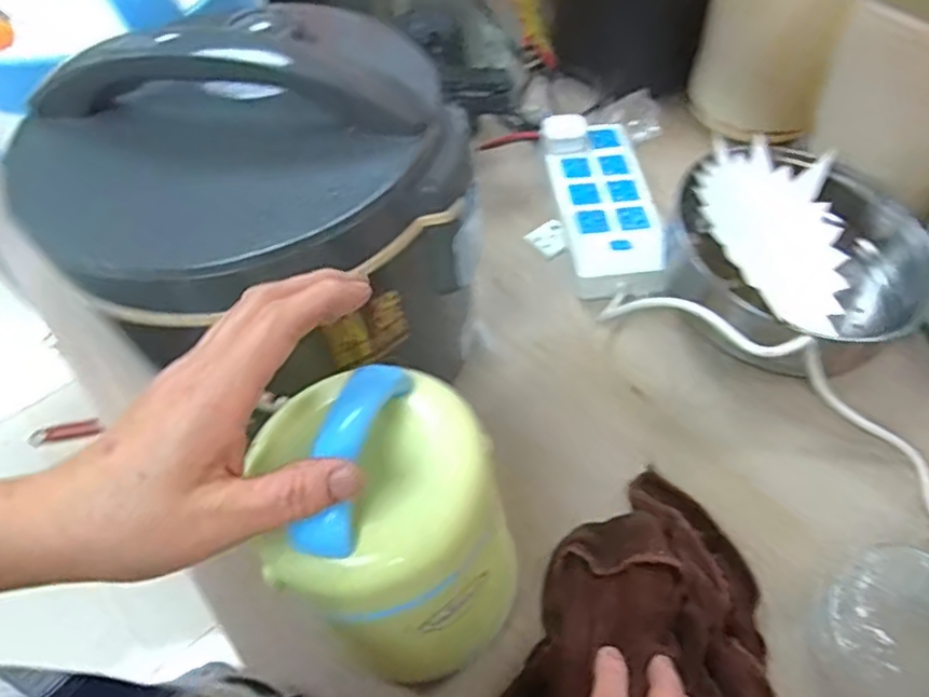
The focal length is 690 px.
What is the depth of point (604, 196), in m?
0.697
